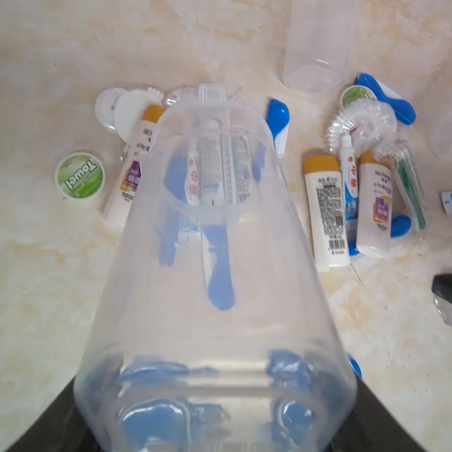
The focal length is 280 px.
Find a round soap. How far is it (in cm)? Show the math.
Location: (80, 170)
Endpoints: (55, 175), (104, 175)
Size in pixels = 104 - 55 = 49 px
Real size ~ 4.7 cm
Depth = focal length * real size / size in pixels = 280 * 4.7 / 49 = 26.9 cm
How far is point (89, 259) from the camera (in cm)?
27.3
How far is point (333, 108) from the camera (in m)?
0.366
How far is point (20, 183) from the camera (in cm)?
26.9
